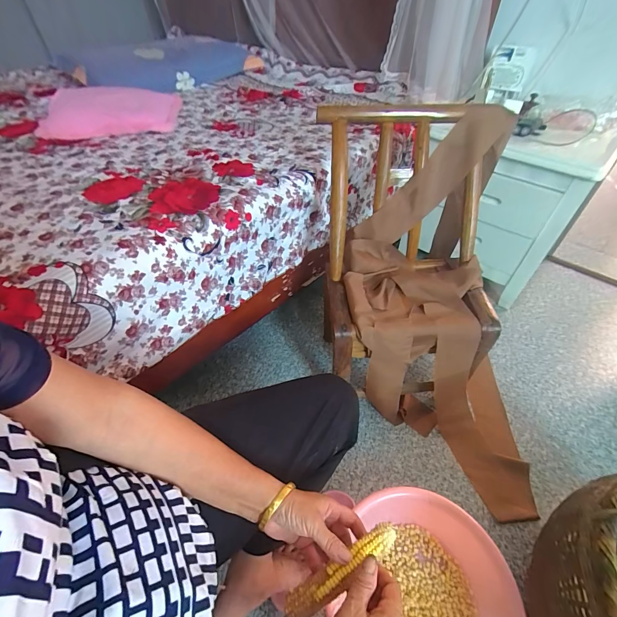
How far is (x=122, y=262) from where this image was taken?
1.755 ft

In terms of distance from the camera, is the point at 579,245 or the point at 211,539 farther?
the point at 579,245

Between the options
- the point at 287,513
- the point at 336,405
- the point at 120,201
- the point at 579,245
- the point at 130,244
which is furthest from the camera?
the point at 579,245

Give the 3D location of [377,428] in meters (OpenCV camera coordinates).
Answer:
(0.180, 0.313, 0.804)

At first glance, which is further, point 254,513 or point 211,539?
point 254,513

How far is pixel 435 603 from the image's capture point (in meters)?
0.559

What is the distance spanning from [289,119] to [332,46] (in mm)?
508

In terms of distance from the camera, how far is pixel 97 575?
228 mm

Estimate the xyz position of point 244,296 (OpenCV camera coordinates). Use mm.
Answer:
(-158, -30, 783)

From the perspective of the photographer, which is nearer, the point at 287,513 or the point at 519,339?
the point at 287,513

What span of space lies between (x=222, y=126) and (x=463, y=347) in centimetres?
96.6

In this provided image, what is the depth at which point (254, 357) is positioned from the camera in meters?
0.967

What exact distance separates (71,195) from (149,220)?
0.741 feet

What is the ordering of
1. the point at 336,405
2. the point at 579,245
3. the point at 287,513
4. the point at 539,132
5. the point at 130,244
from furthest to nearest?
the point at 579,245, the point at 539,132, the point at 130,244, the point at 336,405, the point at 287,513

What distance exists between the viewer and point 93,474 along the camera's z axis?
0.299 meters

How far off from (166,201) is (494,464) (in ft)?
3.120

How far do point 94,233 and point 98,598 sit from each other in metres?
0.548

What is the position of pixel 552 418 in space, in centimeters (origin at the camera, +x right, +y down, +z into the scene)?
(65.2, 29.4, 82.4)

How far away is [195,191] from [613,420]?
3.932 feet

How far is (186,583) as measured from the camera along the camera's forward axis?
258mm

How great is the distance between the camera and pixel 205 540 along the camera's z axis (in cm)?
31.8

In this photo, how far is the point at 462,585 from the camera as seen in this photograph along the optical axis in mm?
575

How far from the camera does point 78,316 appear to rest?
50.3 cm
